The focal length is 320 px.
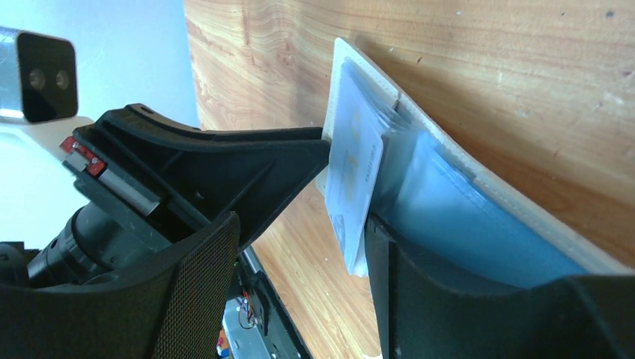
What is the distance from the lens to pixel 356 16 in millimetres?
156

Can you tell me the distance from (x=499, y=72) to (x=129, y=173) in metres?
0.162

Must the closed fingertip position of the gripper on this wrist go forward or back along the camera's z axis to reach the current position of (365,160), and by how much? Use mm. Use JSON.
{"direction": "back", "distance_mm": 28}

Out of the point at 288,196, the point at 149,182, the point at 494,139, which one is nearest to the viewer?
the point at 494,139

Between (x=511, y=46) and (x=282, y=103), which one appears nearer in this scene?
(x=511, y=46)

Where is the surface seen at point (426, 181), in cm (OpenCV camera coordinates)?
(3.7, 0.1, 10.6)

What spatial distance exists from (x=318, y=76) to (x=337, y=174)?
0.255ft

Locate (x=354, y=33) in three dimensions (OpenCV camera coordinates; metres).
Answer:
(0.020, -0.072, 0.160)

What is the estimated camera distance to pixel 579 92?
3.31 inches

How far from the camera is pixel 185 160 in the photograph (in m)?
0.168

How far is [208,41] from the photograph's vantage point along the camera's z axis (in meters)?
0.437

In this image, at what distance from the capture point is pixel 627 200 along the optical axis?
80 mm

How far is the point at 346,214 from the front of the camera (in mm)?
149

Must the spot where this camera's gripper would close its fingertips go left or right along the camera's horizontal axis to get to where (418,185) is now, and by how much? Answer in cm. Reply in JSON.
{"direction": "right", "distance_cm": 4.1}

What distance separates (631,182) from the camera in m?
0.079

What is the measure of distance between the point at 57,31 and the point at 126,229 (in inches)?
20.43

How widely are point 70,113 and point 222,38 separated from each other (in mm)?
234

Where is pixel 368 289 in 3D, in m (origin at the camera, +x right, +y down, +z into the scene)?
(0.034, 0.070, 0.201)

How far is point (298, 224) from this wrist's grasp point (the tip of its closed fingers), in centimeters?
13.3

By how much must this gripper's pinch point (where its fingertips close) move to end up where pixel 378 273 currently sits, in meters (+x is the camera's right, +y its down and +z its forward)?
(0.029, 0.014, -0.035)

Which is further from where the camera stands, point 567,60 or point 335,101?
point 335,101

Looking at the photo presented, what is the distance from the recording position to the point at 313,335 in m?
0.306

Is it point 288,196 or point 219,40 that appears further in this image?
point 219,40

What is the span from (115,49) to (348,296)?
0.565m

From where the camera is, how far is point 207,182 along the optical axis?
17.3 cm

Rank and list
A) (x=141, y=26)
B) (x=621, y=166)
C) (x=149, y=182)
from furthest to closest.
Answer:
1. (x=141, y=26)
2. (x=149, y=182)
3. (x=621, y=166)

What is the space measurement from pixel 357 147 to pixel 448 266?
2.32 inches
